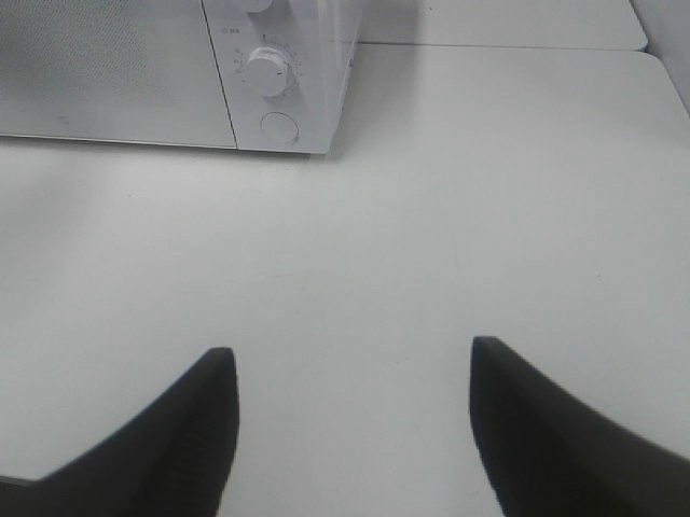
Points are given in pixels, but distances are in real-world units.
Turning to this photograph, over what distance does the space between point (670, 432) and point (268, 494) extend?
265mm

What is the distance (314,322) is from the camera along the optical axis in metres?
0.42

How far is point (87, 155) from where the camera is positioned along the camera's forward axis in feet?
1.82

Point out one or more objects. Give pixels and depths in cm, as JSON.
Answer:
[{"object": "table", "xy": [485, 215], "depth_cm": 49.0}]

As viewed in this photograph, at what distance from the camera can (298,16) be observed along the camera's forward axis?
0.42m

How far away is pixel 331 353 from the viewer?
403 millimetres

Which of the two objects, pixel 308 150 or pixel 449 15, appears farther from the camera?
pixel 449 15

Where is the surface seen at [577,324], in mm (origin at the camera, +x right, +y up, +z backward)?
(177, -65, -415)

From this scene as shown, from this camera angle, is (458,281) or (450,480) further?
(458,281)

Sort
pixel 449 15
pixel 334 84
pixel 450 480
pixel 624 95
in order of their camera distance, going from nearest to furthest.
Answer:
pixel 450 480, pixel 334 84, pixel 624 95, pixel 449 15

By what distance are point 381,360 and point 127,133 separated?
33.2 cm

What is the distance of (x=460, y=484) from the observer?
0.34 metres

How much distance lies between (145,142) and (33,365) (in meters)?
0.23

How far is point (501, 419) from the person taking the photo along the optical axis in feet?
0.33

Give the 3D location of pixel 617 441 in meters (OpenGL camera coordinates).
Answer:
(0.039, -0.029, -0.077)

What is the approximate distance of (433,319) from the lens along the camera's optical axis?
42.1 cm

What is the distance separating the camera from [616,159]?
1.754ft

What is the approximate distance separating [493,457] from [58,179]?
0.54m
